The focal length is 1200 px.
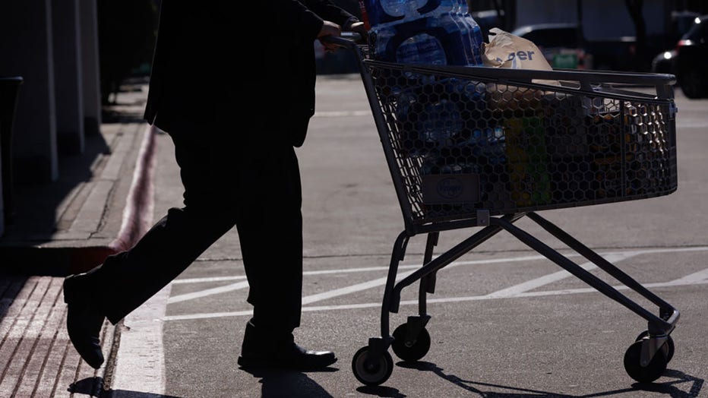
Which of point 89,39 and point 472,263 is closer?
point 472,263

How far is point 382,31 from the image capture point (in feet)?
14.7

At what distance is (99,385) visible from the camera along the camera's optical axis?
474cm

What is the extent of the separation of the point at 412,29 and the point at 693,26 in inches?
1011

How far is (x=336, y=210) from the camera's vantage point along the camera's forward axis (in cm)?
1041

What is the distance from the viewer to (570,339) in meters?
5.50

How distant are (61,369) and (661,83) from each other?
267 cm

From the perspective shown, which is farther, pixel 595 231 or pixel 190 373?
pixel 595 231

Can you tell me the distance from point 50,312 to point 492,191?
106 inches

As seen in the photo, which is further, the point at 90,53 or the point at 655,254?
the point at 90,53

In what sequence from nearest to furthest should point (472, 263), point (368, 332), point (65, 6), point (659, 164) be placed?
1. point (659, 164)
2. point (368, 332)
3. point (472, 263)
4. point (65, 6)

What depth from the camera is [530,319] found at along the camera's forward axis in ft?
19.5

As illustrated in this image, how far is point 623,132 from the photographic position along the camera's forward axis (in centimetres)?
446

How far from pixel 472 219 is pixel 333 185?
25.2 feet

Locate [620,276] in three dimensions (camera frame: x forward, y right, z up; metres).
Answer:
(4.77, 1.06, -0.31)

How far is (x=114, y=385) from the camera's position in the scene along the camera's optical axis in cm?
481

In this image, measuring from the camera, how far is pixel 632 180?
4500mm

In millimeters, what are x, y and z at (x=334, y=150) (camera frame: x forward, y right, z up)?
(16094, -261, 659)

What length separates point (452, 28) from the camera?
4465mm

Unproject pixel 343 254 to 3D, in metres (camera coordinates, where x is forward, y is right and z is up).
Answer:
(8.23, -0.07, -0.38)

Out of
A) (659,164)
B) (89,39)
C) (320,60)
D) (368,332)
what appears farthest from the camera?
(320,60)

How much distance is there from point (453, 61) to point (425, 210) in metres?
0.57

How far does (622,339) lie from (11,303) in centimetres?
316
